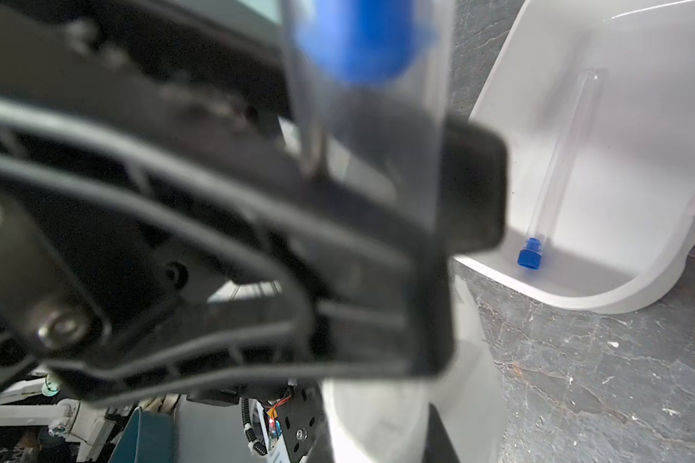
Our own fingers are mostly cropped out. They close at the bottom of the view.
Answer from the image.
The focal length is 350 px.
Determine the left-right offset of the white tray at (674,10) from the fingertips.
A) 218 millimeters to the right B) 218 millimeters to the left
A)
In the robot's wrist image, does the tool tip move up or down to aim at the white tray at (674,10)?
A) up B) down
A)
Quick check: fingertips to the white tray at (674,10), along the approach axis, how far?
A) 242 millimeters B) 144 millimeters
A)
